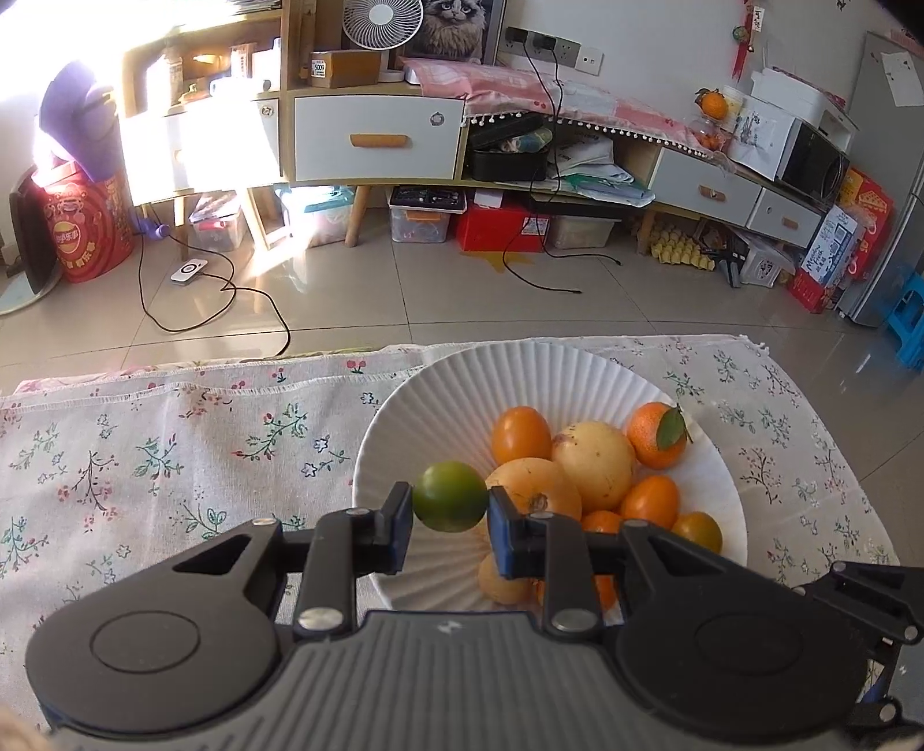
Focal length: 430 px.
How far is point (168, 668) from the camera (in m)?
0.039
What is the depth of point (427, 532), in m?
0.191
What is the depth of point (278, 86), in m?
0.661
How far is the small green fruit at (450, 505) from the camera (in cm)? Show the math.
Real size ≈ 2.6 cm
Opposite edges: (450, 460), (450, 532)
Size in the image = 532 − 460 = 72 px
Depth = focal length × real size ÷ size in the image = 430 × 2.6 ÷ 72 = 15.5 cm
